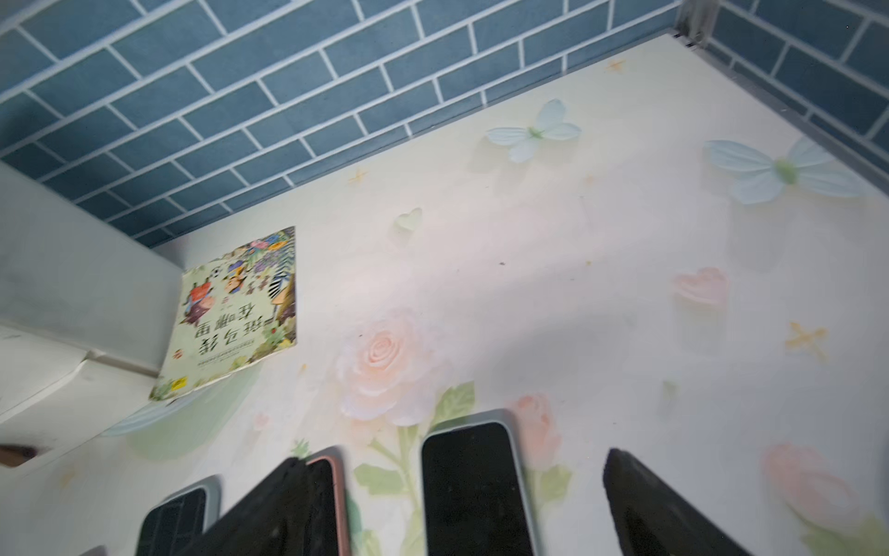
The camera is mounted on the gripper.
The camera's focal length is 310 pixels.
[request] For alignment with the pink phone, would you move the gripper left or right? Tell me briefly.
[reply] left
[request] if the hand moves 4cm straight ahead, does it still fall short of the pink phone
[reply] Yes.
